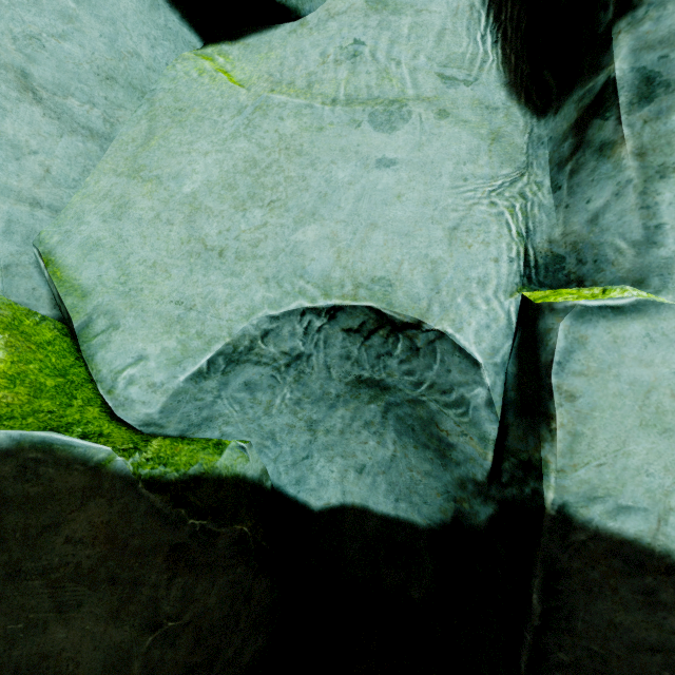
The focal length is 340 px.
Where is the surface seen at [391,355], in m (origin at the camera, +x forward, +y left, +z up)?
(1.23, -0.20, -0.07)

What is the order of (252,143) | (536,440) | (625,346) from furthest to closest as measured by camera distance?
(252,143)
(536,440)
(625,346)

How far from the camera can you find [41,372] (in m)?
1.23

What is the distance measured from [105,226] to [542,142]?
5.34ft

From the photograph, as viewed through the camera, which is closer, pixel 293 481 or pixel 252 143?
pixel 252 143

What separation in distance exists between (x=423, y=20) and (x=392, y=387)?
150 cm

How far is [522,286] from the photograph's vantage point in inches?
43.4

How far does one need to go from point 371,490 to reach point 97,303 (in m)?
1.36

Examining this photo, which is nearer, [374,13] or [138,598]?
[138,598]

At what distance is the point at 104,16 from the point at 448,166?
1494 mm

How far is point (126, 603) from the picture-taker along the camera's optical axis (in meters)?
1.06

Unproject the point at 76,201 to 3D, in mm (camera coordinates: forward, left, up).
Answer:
(1373, 1062, 551)

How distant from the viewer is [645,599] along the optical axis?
90 cm

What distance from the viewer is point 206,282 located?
48.3 inches

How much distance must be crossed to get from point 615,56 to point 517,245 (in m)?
0.54

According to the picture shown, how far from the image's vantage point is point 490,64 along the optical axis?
1.29m

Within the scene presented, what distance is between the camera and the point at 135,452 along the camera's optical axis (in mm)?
1122

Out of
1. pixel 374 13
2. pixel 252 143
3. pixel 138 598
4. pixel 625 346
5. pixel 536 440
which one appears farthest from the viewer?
pixel 374 13

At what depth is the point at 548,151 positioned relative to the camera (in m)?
1.13

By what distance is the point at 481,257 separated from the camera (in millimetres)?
1109

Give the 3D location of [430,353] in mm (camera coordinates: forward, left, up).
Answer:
(1153, -319, -56)

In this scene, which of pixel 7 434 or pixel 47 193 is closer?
pixel 7 434

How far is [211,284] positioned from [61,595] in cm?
106
